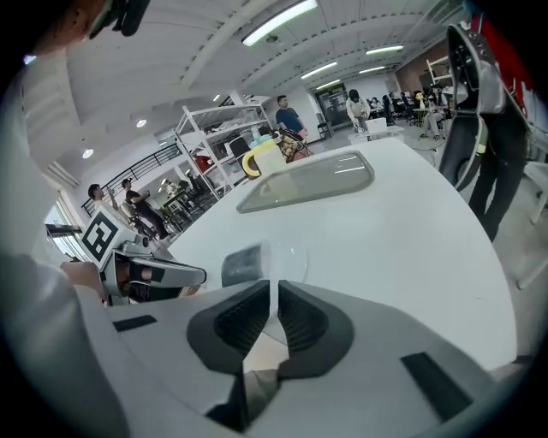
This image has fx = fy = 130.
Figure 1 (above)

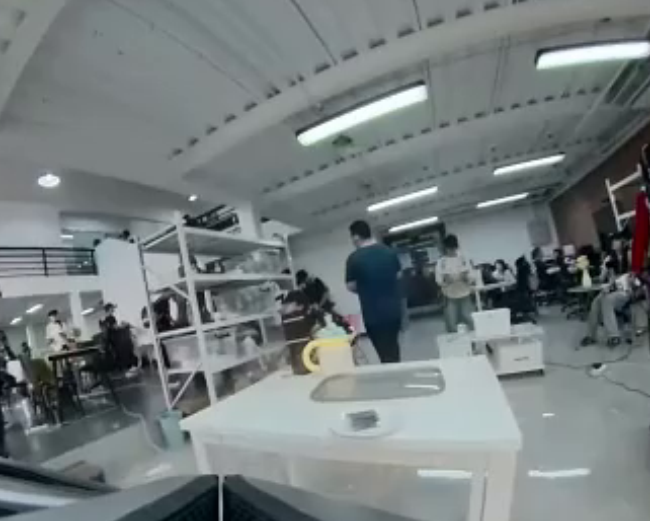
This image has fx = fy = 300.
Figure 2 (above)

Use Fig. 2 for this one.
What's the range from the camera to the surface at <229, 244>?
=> It's roughly 316.0cm from the lens.
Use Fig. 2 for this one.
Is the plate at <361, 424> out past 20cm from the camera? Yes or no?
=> Yes.
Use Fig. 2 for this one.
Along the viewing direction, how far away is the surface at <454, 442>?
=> About 49.1cm.
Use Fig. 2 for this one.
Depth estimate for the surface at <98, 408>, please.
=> The surface at <98, 408> sits about 260.8cm away.
